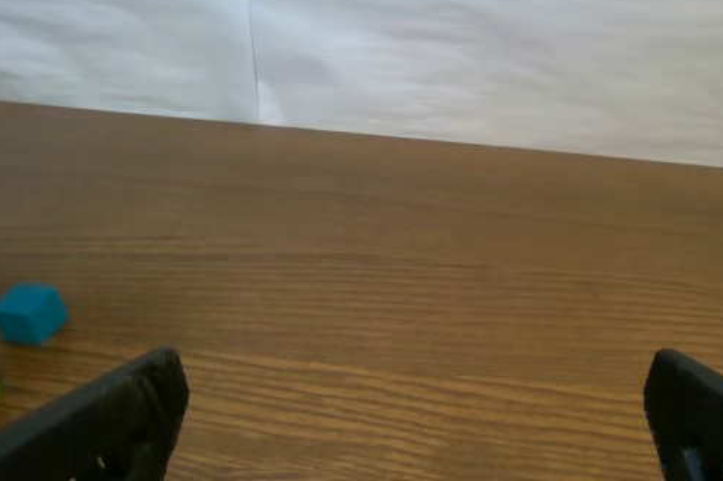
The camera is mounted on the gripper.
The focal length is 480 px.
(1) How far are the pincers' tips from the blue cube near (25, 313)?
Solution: Looks like 0.312 m.
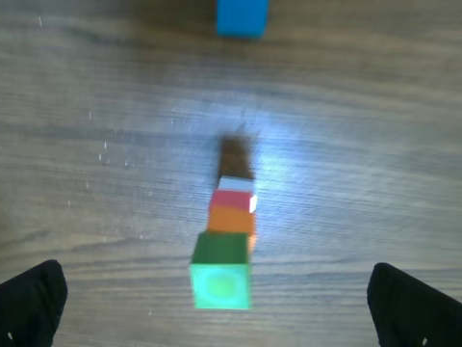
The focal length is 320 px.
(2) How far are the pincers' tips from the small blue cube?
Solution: Looks like 0.139 m.
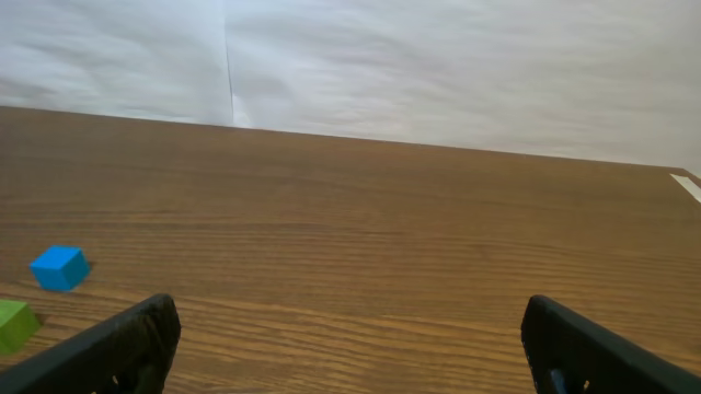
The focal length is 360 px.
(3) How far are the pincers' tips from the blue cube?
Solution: Looks like 0.312 m.
